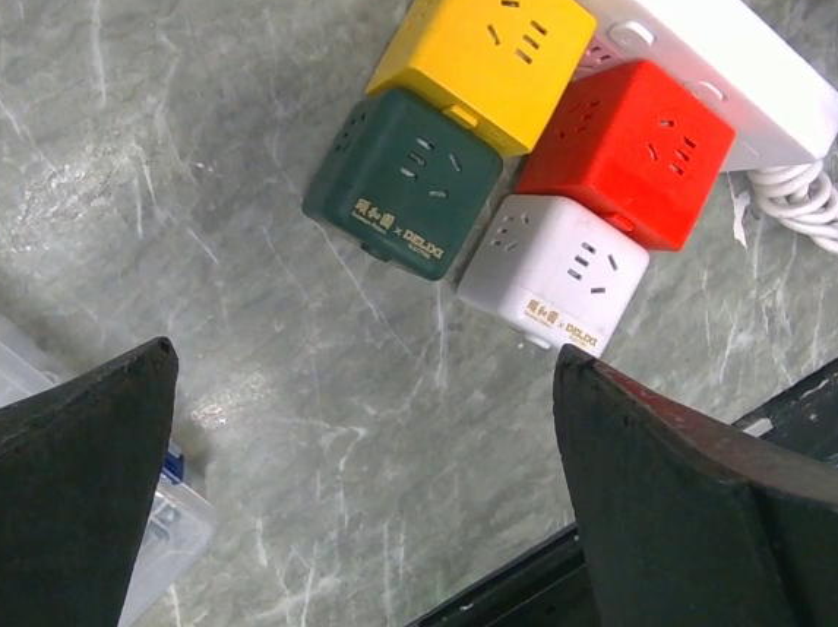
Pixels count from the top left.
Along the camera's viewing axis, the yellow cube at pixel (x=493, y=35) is 23.0 cm out.
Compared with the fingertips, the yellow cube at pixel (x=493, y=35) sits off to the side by 4.2 cm to the right.
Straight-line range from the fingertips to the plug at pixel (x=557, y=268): 13.7 cm.
